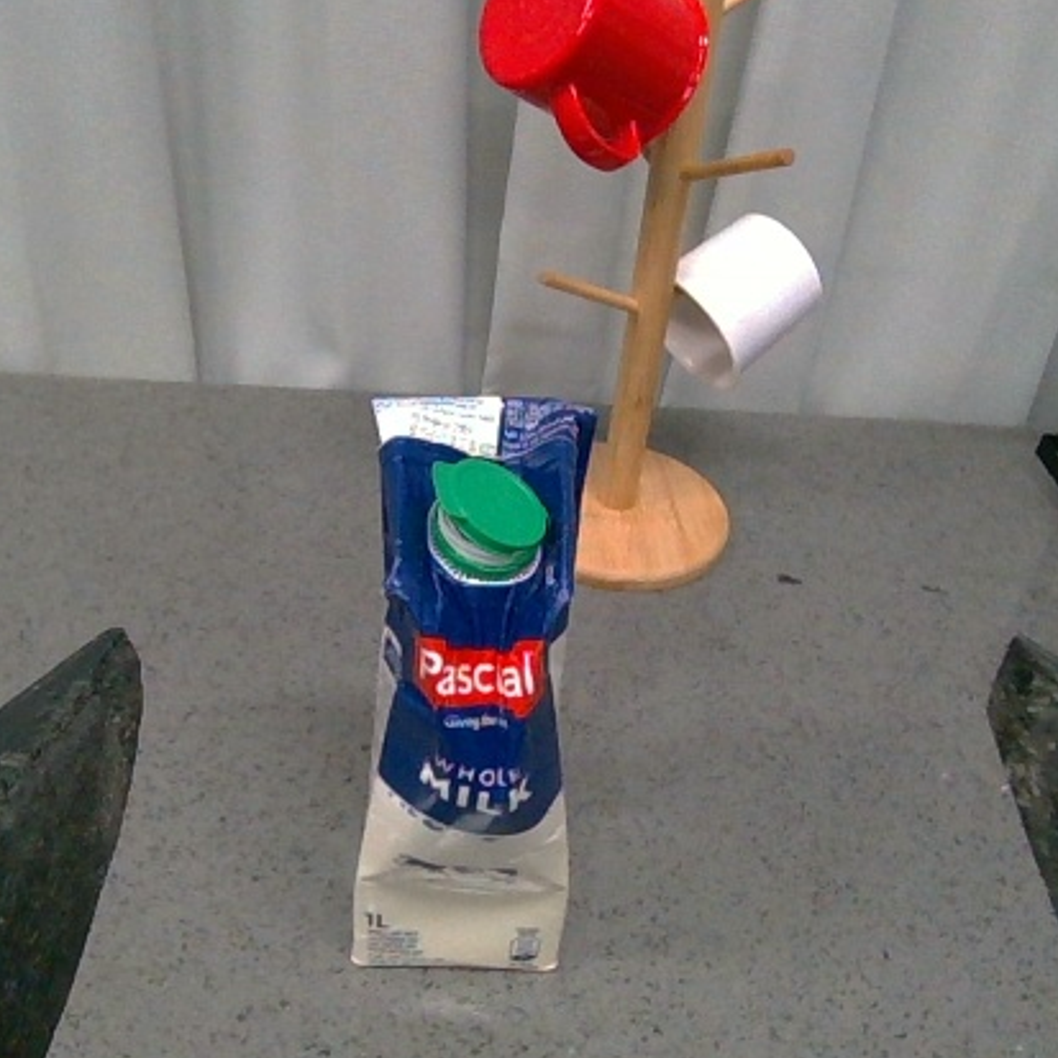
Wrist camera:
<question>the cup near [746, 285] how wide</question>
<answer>6.1cm</answer>
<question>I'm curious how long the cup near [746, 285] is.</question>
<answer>8.8cm</answer>
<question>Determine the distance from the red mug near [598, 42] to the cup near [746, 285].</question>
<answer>17.0cm</answer>
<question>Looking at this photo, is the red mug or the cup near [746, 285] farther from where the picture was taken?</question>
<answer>the cup</answer>
